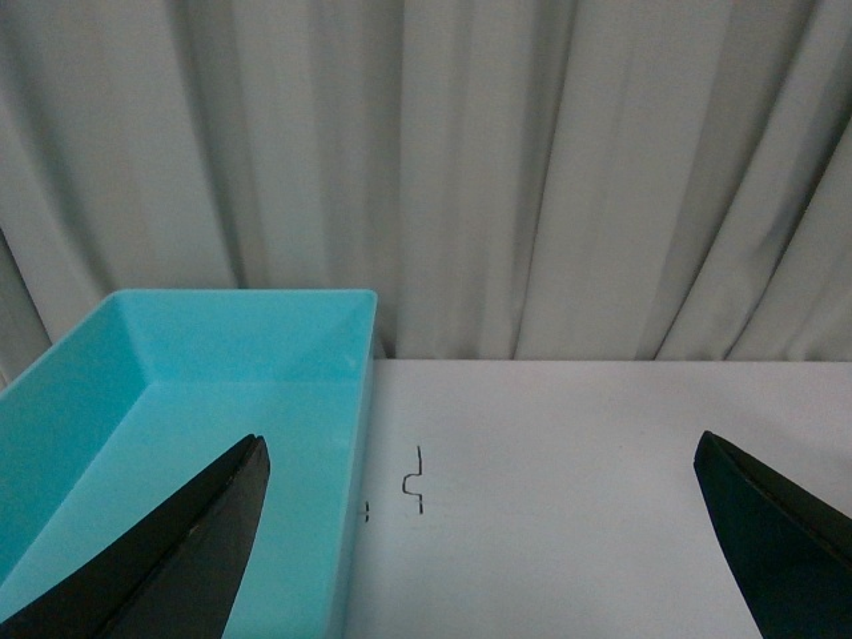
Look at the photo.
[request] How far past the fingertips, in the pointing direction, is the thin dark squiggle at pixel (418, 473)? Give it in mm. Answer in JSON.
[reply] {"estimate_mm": 236}
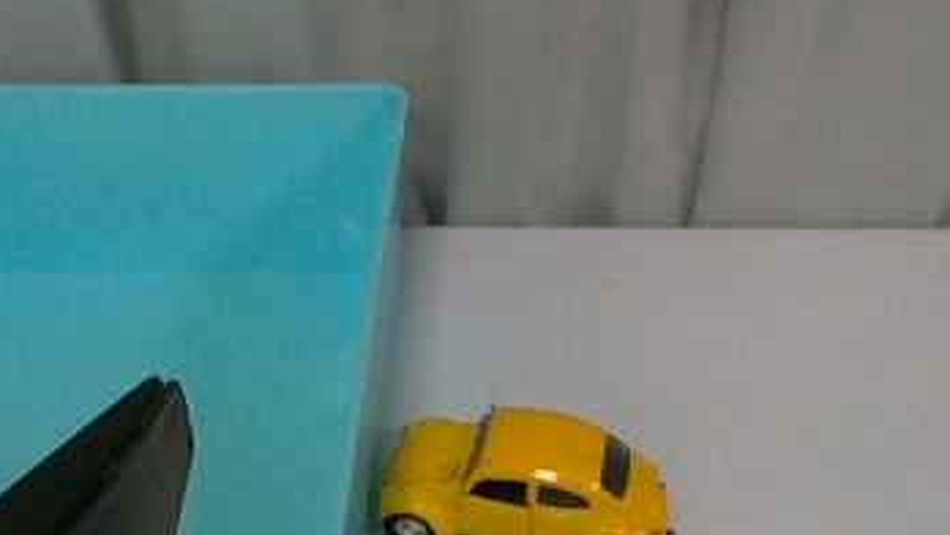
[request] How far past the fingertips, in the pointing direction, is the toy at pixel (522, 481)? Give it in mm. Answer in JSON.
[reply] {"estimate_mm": 194}
